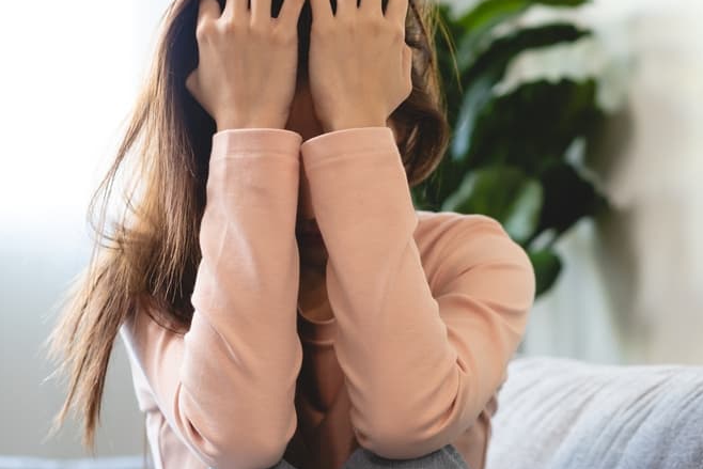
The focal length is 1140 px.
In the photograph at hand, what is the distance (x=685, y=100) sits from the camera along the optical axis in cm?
176

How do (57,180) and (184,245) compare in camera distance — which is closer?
(184,245)

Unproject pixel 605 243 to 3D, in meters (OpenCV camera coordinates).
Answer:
(0.45, 0.01, 1.99)

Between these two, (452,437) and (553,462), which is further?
(553,462)

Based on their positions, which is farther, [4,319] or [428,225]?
[4,319]

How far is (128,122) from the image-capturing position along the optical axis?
1.07m

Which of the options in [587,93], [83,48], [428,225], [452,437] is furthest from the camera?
[83,48]

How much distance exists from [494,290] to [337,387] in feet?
0.57

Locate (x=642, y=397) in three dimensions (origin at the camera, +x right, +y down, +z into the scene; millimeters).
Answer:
(291, 163, 1125)

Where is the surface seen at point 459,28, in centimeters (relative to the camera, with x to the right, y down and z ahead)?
(19, -36, 200)

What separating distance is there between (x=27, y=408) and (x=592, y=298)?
43.1 inches

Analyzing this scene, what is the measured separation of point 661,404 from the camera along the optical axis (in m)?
1.08

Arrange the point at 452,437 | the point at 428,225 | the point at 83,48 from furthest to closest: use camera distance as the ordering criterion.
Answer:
the point at 83,48
the point at 428,225
the point at 452,437

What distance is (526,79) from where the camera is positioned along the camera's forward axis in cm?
224

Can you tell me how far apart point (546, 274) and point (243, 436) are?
111 centimetres

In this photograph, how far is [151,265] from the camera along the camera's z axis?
1.06 m

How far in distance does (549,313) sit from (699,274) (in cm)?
45

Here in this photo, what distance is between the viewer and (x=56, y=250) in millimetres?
2257

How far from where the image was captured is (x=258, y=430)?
2.90ft

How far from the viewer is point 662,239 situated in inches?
71.7

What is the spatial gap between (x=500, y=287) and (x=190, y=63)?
0.35 metres

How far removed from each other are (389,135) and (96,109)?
56.6 inches

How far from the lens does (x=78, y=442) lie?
2.25 m
